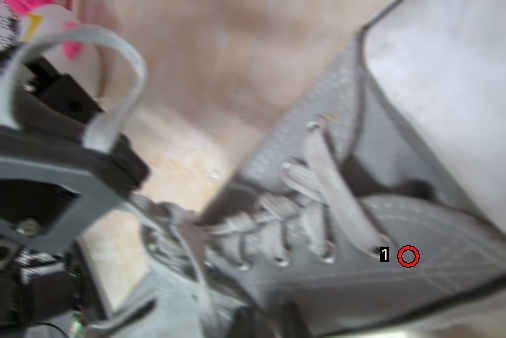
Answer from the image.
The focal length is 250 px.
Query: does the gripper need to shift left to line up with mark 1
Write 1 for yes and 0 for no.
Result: 0
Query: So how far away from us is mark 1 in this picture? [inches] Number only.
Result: 2.7
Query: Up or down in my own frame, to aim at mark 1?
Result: up
